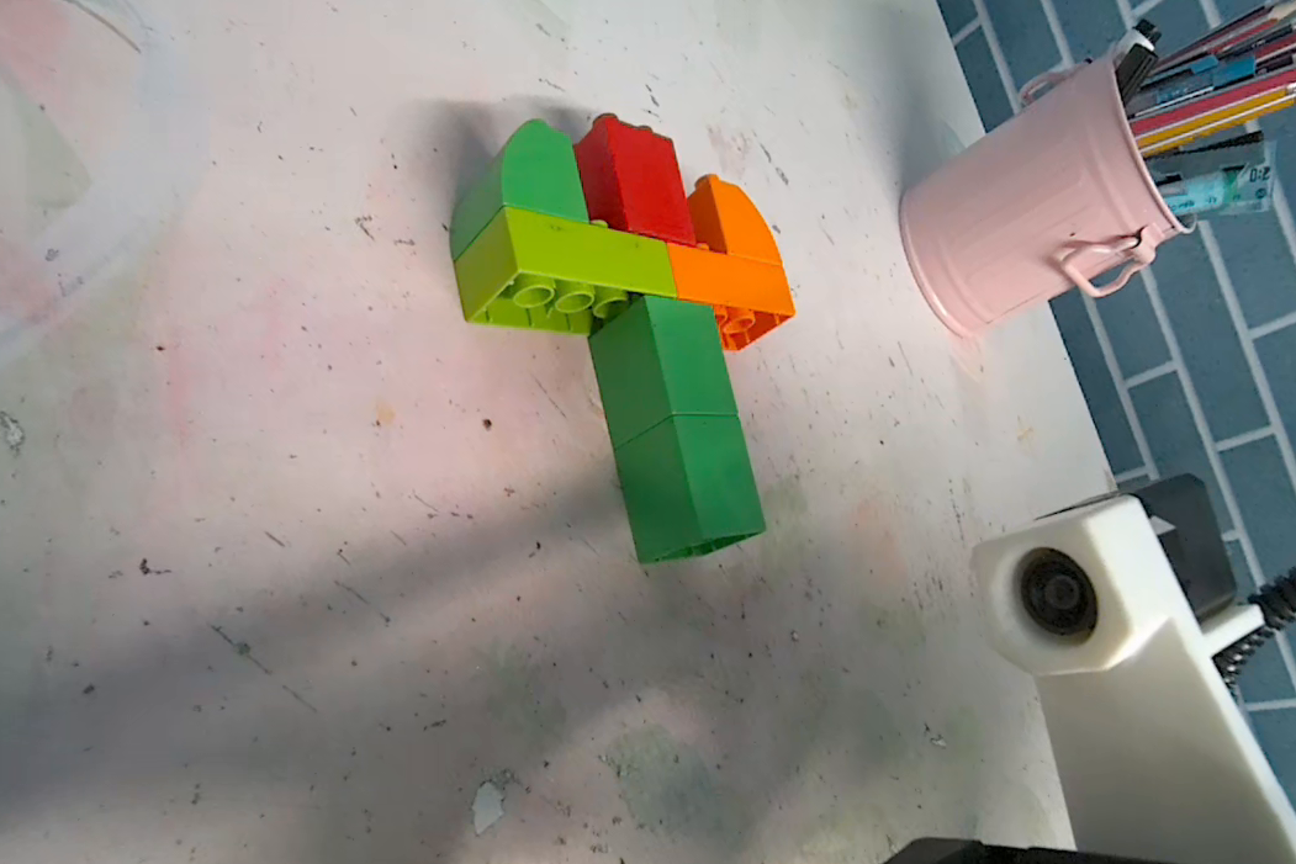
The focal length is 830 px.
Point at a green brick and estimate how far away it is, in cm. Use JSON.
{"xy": [661, 371], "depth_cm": 26.8}
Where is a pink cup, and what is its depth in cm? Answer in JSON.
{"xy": [1040, 212], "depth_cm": 41.8}
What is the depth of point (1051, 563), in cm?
16.6
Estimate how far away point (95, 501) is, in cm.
18.4
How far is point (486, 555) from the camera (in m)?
0.246
